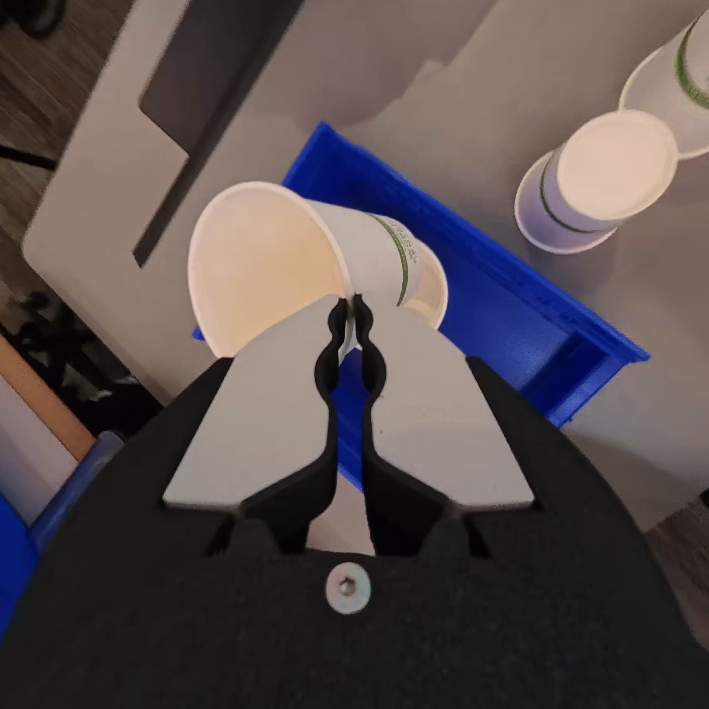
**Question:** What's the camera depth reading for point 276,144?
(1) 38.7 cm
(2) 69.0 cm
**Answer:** 1

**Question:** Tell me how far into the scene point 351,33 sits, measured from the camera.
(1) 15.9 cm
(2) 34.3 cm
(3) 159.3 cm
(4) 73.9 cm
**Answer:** 2

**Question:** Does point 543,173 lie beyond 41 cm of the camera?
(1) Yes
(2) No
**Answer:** 2

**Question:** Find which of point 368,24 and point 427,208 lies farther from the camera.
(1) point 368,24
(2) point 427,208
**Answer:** 1

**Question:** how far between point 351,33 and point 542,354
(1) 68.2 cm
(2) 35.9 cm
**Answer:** 2

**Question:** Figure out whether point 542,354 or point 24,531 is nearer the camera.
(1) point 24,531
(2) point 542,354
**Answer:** 2

